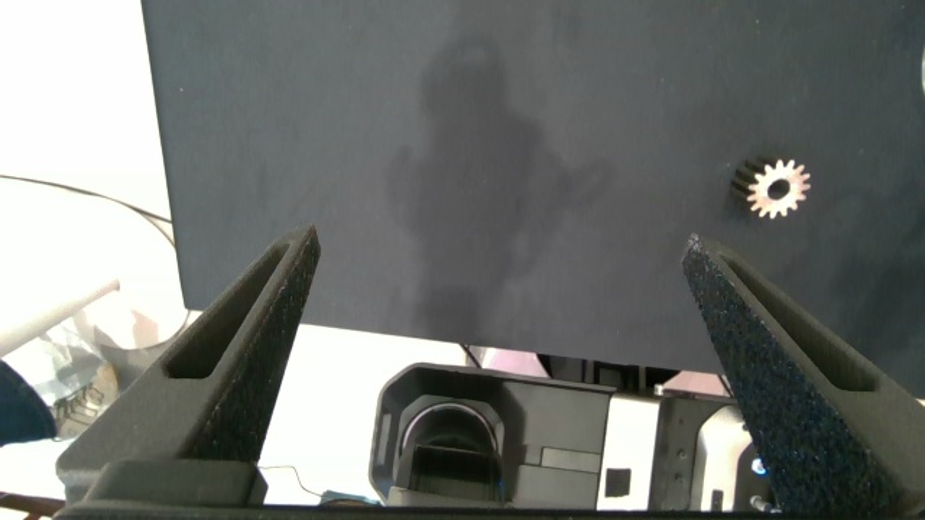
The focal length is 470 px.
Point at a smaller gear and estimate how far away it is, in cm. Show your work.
Position in the image: (775, 188)
Edges: (771, 161), (771, 218)
Span in the image = 218 - 161 = 57 px
Real span ≈ 4.1 cm
Depth = focal length * real span / span in the image = 470 * 4.1 / 57 = 33.8 cm
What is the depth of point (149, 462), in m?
0.061
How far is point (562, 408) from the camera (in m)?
0.469
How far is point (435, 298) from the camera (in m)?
0.396
